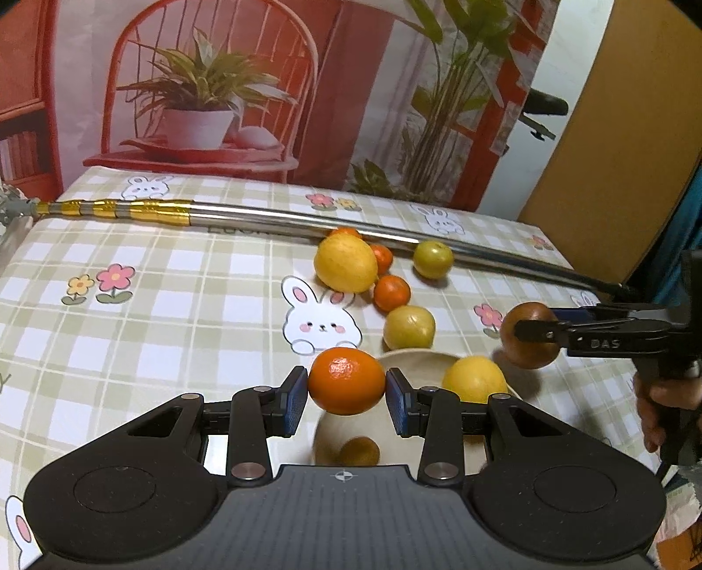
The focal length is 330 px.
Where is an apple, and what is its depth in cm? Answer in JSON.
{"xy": [530, 354], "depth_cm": 25.8}
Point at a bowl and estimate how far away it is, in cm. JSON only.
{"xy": [412, 356], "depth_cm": 26.1}
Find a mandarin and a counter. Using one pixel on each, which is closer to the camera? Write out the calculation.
Mandarin: pixel (346, 380), depth ~ 14.0 cm
Counter: pixel (153, 307), depth ~ 25.6 cm
Comparison: 14.0 < 25.6
Answer: mandarin
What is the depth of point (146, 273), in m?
0.279
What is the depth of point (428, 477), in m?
0.058
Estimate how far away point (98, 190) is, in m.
0.360
